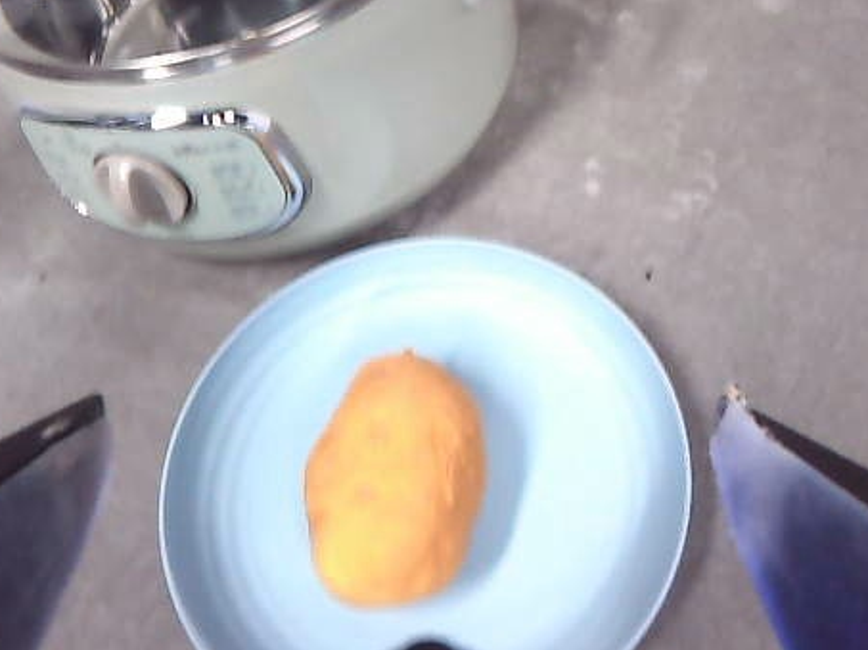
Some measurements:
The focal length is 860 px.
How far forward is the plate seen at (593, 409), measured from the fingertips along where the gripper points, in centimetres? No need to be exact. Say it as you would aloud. Eighteen centimetres.
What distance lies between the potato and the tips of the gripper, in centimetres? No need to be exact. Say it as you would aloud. Seventeen centimetres.
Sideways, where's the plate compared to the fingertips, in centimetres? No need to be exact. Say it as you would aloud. Right by seven centimetres.
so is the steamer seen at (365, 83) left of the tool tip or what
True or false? True.
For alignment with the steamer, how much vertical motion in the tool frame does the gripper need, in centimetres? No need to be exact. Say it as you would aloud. Up by one centimetre.
